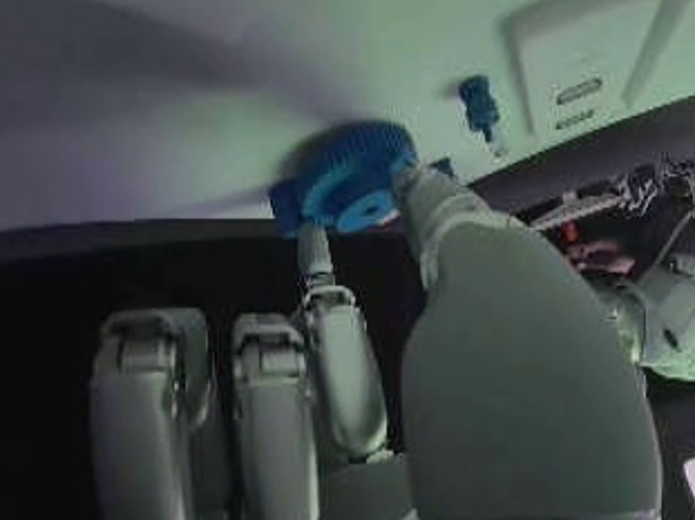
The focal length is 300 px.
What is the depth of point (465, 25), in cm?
8.0
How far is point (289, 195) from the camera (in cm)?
14.9
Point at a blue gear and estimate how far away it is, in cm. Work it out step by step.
Position in the image: (345, 186)
Edges: (289, 235), (408, 134)
Size in the image = √((408 − 289)² + (235 − 134)²) = 156 px
True size ≈ 7.4 cm
Distance from the camera = focal length × true size ÷ size in the image = 300 × 7.4 ÷ 156 = 14.2 cm
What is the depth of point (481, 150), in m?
0.194
